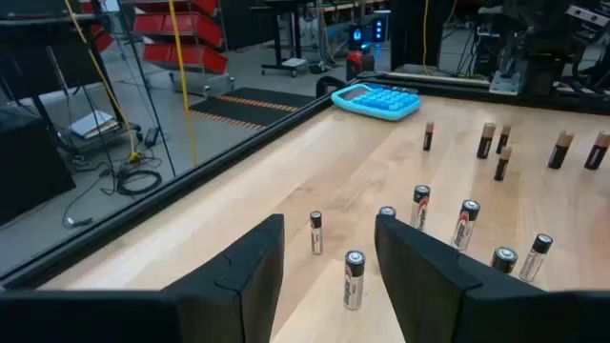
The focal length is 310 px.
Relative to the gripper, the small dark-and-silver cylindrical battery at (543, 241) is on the right.
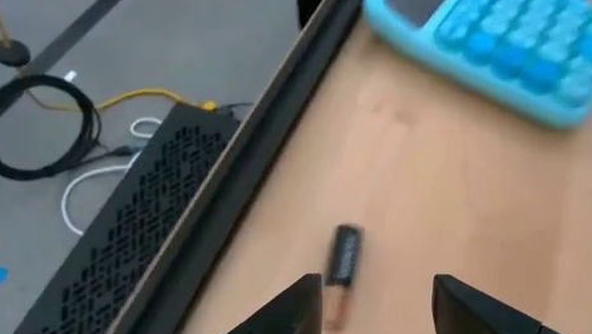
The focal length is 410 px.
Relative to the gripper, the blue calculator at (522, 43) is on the right.
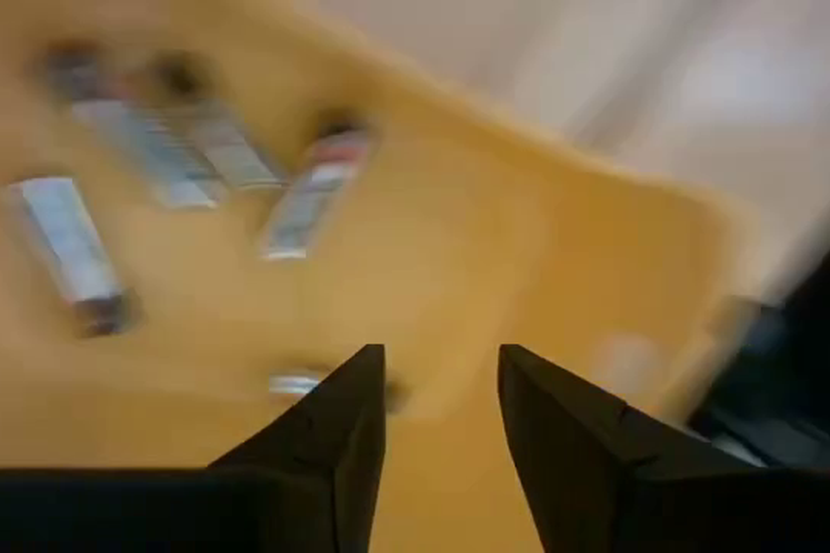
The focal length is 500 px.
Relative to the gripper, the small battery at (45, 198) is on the left.
